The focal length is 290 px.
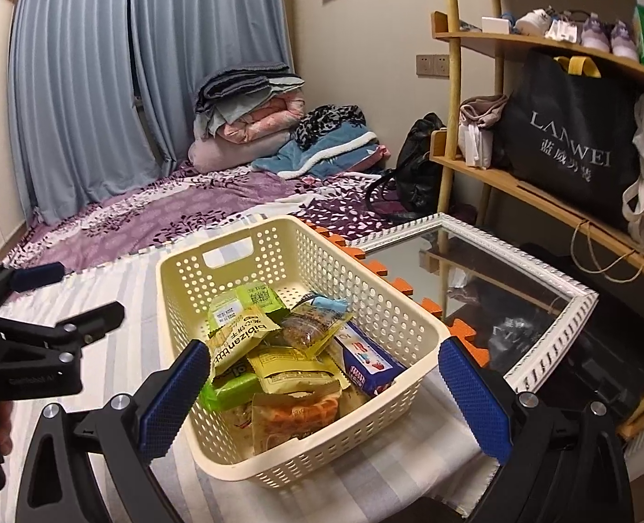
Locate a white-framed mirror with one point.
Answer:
(512,297)

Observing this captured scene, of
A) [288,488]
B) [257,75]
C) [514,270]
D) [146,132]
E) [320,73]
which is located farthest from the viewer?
[320,73]

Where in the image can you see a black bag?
(572, 148)

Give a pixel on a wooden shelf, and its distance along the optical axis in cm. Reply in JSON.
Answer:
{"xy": [535, 204], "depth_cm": 41.8}

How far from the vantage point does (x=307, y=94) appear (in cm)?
157.0

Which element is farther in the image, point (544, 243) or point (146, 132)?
point (146, 132)

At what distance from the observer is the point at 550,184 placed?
403mm

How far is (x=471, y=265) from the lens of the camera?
18.08 inches

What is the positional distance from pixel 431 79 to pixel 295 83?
0.702 meters

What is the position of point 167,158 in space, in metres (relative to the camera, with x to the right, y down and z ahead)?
(-0.884, -0.582, 1.389)

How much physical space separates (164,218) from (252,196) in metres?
0.348

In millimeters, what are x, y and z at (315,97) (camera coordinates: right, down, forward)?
(-39, -978, 1518)

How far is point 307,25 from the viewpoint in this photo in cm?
130.9

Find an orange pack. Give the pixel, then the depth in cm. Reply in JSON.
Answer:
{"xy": [293, 413], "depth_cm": 16.8}

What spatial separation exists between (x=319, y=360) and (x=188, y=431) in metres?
0.129

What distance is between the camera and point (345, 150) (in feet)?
3.883

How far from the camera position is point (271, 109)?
1293mm

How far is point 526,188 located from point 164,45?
5.861 ft

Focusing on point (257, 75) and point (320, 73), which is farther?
point (320, 73)

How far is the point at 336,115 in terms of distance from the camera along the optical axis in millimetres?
1208

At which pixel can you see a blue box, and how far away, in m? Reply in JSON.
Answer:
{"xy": [367, 359], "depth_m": 0.222}

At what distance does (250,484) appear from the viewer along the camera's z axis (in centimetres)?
18.6
